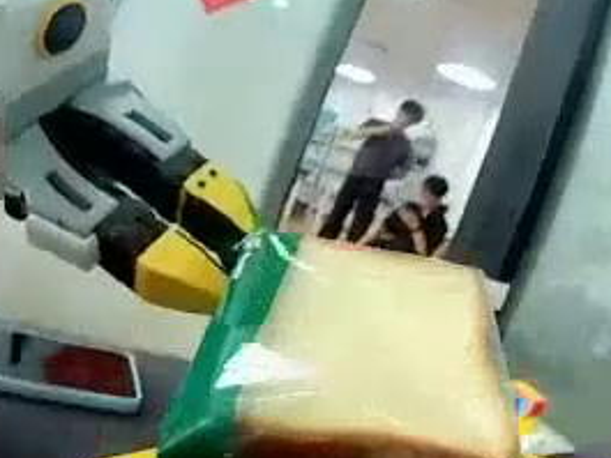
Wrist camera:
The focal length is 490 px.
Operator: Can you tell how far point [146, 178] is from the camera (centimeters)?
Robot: 20.7
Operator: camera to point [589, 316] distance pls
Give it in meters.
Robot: 0.574
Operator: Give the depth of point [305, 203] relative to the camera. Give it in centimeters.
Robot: 150.1
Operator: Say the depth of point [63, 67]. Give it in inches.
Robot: 7.0
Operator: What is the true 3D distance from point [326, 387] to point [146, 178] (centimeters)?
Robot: 14.6
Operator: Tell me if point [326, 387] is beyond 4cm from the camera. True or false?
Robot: True.
